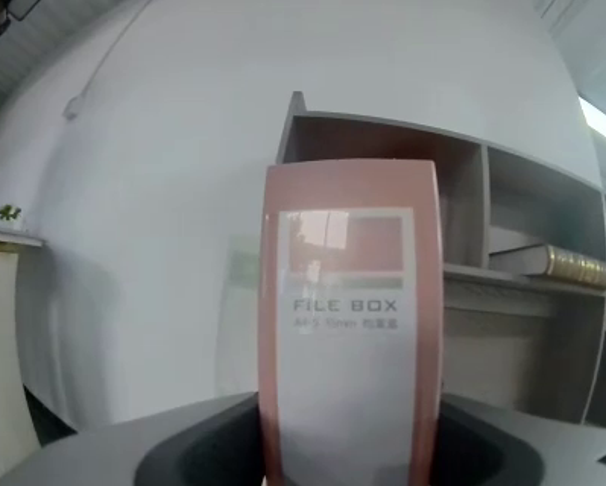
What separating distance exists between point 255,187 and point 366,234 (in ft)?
1.495

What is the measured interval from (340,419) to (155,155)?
2.353ft

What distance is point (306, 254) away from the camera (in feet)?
0.243

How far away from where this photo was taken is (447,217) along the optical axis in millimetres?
401

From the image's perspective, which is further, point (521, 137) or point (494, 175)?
point (521, 137)

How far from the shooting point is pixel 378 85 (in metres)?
0.501

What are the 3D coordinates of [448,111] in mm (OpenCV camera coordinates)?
(332, -333, 460)

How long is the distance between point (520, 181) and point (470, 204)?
161 millimetres

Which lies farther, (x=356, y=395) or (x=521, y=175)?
(x=521, y=175)

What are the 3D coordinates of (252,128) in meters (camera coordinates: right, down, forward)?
(-0.120, -0.269, 0.529)

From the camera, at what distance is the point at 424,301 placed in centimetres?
6.0

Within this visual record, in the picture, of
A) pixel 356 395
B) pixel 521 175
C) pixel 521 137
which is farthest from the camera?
pixel 521 137

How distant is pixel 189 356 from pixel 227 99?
0.626 meters

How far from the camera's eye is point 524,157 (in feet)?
0.894

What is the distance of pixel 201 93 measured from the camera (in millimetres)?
589

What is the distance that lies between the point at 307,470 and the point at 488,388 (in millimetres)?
507

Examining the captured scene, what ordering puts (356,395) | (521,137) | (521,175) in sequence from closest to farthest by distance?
1. (356,395)
2. (521,175)
3. (521,137)

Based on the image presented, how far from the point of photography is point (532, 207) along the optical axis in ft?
1.198

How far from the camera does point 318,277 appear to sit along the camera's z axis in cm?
7.1

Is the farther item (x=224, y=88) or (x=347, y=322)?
(x=224, y=88)

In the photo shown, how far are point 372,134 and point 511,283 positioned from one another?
0.329m

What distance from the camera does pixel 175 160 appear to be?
55.4 centimetres

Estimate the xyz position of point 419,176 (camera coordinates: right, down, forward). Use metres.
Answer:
(0.039, -0.024, 0.072)
